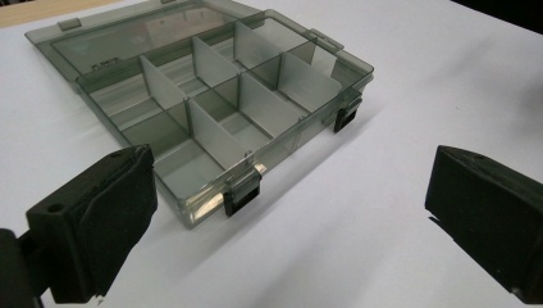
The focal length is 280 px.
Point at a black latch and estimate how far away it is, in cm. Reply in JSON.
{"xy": [243, 191], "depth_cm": 16.9}
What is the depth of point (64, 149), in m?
0.200
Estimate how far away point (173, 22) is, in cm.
31.7
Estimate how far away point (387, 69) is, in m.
0.314
